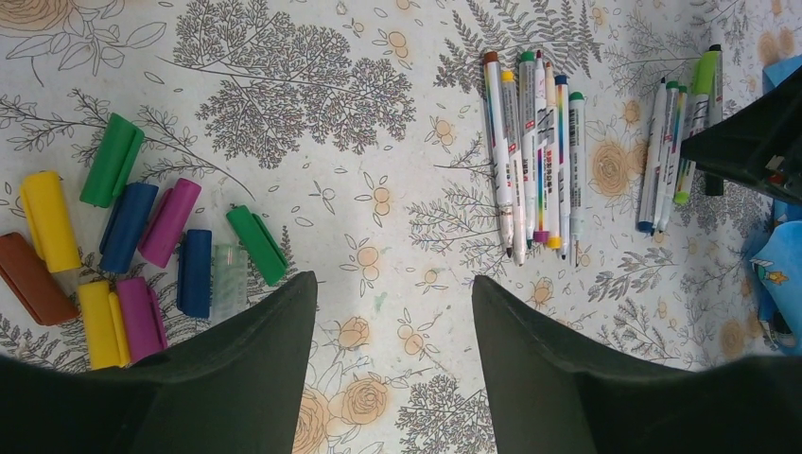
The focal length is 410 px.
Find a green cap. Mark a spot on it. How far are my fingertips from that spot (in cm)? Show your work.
Where the fingertips would meet: at (397, 282), depth ≈ 14.9 cm
Green cap: at (124, 136), depth ≈ 17.8 cm
Forward = object depth - fingertip depth = 17.8 - 14.9 = 2.9 cm
Right of the fingertips ≈ -12.1 cm
Down from the fingertips ≈ -6.1 cm
Total distance = √(forward² + right² + down²) = √(2.9² + (-12.1)² + (-6.1)²) = 13.9 cm
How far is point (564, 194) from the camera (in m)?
0.288
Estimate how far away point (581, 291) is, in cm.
30.3
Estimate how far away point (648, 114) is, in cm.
34.0
